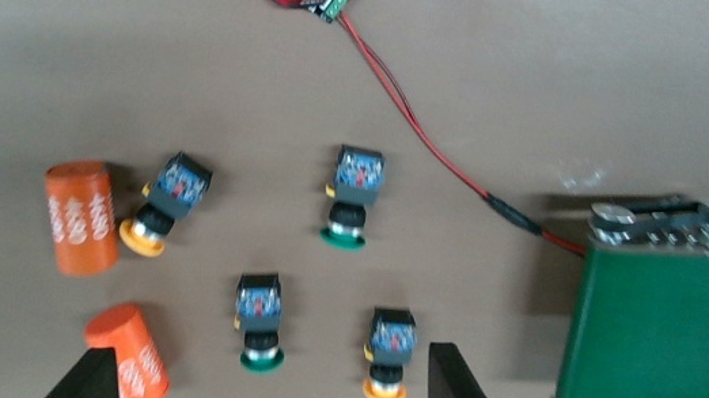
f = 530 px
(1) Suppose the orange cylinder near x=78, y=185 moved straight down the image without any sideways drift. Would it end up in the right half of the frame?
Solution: no
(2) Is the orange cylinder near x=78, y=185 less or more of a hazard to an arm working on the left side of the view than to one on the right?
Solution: more
